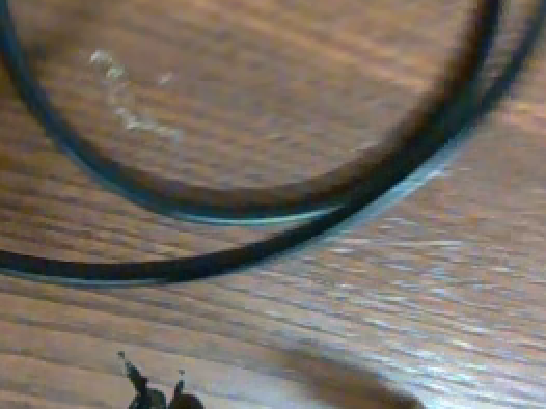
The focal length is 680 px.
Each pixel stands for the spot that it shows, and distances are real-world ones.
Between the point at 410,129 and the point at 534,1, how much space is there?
35 mm

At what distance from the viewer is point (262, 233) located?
12.6cm

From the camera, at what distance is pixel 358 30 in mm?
125

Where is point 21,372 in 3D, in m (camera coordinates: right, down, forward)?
(-0.045, 0.030, 0.116)

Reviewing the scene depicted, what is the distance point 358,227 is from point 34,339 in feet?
0.209

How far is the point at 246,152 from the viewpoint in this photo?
12.3cm

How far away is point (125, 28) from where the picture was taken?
0.112 metres

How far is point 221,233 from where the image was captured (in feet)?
0.405

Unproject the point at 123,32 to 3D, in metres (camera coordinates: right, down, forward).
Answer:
(-0.025, -0.029, 0.112)

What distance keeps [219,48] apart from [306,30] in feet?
0.054

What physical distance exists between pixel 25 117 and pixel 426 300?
0.279 feet

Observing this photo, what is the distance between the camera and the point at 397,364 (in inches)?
5.52

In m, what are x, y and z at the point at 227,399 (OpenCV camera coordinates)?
(-0.009, 0.037, 0.130)

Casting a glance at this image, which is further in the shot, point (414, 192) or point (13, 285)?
point (414, 192)

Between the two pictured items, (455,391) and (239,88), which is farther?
(455,391)

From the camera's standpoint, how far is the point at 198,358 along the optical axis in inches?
4.97

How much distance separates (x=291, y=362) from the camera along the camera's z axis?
0.133 m

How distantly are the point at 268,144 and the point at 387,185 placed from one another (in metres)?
0.025

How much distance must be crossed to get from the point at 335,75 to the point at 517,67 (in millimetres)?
38

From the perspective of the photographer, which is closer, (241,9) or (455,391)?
(241,9)

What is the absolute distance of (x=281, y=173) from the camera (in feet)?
0.411
